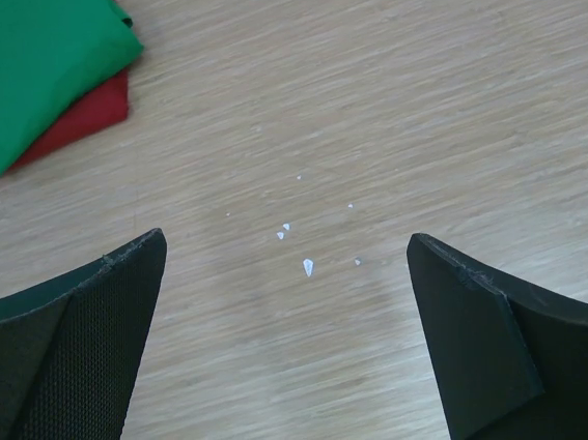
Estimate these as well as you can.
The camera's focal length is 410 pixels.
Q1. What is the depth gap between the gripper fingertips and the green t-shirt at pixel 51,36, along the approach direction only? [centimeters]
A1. about 33.6 centimeters

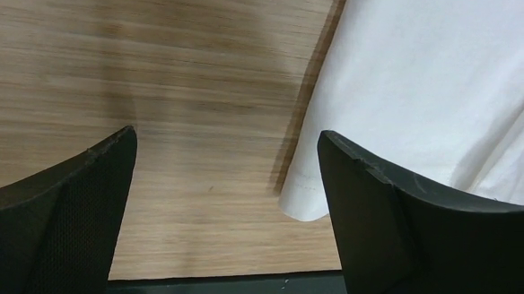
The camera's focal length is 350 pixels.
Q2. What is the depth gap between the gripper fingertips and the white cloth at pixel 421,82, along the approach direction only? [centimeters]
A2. about 3.3 centimeters

